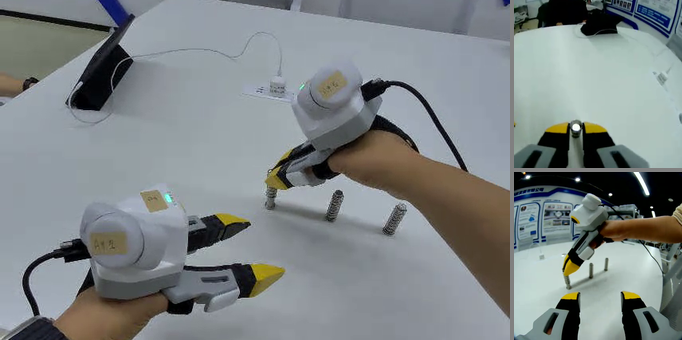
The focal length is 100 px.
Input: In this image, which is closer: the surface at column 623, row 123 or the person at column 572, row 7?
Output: Should be the surface at column 623, row 123.
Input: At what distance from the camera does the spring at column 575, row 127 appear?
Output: I'd estimate 116 mm.
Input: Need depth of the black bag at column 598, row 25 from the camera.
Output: 421 mm or so.
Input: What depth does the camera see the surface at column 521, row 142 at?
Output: Approximately 114 mm.
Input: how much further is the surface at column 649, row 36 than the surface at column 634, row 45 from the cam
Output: It's 248 mm farther away.
